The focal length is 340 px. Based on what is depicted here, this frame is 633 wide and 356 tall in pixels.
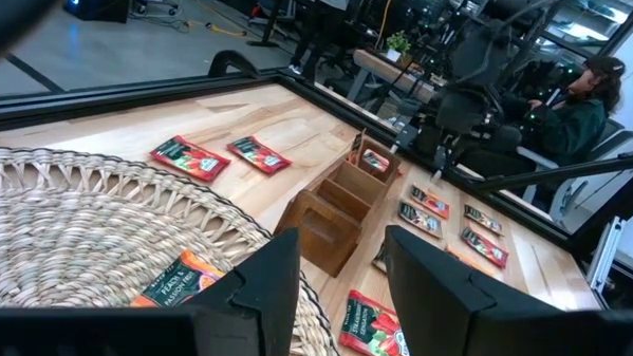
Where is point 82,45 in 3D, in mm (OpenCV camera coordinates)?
(-1751, -990, 2543)

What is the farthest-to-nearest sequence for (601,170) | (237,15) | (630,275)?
(237,15)
(630,275)
(601,170)

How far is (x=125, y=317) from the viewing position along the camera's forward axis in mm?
34

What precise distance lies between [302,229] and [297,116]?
0.378 metres

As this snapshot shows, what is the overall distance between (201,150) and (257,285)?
1.257ft

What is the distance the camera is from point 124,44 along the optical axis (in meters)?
2.871

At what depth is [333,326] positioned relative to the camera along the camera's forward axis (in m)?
0.289

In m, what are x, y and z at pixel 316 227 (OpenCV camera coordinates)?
(0.000, 0.048, 0.328)

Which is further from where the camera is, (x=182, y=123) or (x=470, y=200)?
(x=470, y=200)

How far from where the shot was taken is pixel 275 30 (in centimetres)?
409.9

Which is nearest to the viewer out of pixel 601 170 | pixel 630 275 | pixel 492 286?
pixel 492 286

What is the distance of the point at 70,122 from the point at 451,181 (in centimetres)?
66.4

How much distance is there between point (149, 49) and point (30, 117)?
10.235ft

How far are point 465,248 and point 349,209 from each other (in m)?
0.225

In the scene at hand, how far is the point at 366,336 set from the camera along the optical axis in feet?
0.948

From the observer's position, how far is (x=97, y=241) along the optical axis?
0.826ft

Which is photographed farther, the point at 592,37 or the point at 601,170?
the point at 592,37

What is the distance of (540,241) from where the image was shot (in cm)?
67.4

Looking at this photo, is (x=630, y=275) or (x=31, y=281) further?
(x=630, y=275)

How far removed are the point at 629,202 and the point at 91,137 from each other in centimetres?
87.3

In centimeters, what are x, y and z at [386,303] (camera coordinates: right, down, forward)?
(7.0, 12.6, 34.1)

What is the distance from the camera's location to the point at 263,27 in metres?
4.297

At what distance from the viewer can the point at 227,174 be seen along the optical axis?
0.408 metres
